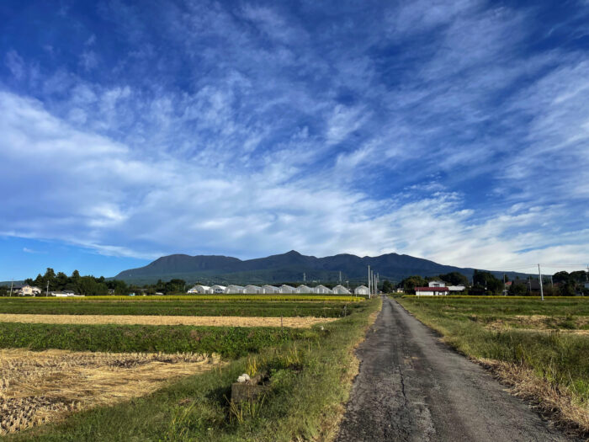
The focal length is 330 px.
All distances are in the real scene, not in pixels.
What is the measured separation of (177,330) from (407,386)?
59.3 feet

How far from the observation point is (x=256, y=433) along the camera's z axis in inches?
251

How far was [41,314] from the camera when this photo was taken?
166 feet

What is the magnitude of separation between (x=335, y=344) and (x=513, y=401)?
817 centimetres

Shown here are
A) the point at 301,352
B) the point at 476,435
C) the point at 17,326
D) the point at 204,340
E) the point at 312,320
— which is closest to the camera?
the point at 476,435

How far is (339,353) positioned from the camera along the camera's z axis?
44.4ft

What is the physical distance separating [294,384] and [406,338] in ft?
48.9

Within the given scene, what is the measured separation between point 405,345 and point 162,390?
12814mm

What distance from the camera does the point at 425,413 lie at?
25.7 feet

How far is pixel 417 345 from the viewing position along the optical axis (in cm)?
1830

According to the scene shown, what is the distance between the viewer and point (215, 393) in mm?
10391

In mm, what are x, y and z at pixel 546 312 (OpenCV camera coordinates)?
(34959, 12723, 45750)

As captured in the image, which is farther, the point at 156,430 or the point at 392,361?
the point at 392,361

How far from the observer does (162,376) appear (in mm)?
13977

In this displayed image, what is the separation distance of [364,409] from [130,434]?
5.39m

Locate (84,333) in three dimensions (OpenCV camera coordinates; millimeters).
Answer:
(-14780, 7938, 23219)

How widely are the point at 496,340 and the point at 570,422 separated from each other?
10.4 metres

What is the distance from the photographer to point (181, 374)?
47.6 ft

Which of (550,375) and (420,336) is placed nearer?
(550,375)

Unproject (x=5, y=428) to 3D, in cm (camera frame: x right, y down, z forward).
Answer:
(-755, 541, 862)

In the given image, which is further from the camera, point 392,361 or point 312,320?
point 312,320

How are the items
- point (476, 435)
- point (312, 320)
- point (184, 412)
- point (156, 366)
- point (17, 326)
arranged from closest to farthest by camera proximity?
point (476, 435) → point (184, 412) → point (156, 366) → point (17, 326) → point (312, 320)

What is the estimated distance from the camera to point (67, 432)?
7.56 meters
